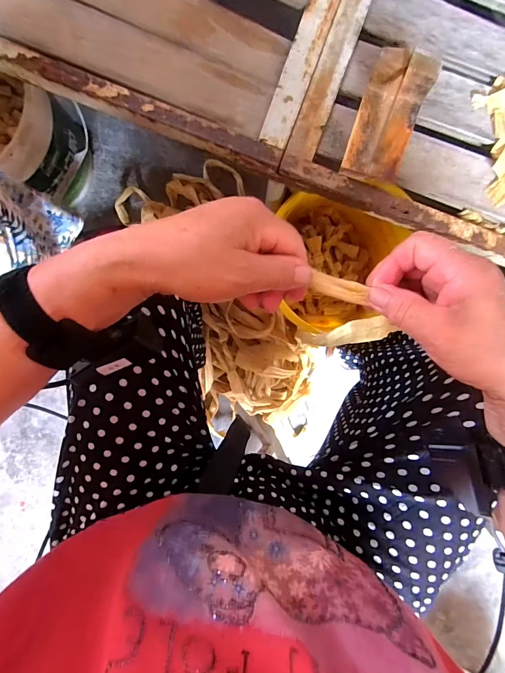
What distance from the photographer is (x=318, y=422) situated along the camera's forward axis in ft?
2.629

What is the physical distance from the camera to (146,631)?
166 millimetres

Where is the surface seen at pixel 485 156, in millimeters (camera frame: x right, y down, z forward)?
(263, -203, 394)

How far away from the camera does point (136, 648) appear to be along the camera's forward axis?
0.513 feet

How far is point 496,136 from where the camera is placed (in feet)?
1.287

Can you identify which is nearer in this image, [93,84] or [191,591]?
[191,591]

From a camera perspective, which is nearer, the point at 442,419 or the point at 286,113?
the point at 442,419

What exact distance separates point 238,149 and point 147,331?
0.843 feet

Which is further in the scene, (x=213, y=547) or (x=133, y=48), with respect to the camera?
(x=133, y=48)

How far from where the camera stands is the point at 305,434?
80.0 centimetres

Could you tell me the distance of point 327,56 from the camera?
396 mm

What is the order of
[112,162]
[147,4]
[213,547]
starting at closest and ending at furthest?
[213,547], [147,4], [112,162]

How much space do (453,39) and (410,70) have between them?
0.102 metres

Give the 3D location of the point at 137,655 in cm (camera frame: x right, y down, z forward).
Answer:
(-5.1, 14.0, 15.3)

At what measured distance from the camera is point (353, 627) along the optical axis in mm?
203

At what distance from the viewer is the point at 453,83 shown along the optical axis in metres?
0.395

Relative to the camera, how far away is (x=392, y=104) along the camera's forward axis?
0.377 meters

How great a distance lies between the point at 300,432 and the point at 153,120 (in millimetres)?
655

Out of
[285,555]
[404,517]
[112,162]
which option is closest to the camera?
[285,555]

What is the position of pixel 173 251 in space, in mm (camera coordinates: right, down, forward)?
(-44, -47, 194)

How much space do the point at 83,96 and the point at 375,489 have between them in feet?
1.764

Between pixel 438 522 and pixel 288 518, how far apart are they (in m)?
0.153

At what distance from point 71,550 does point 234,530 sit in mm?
118
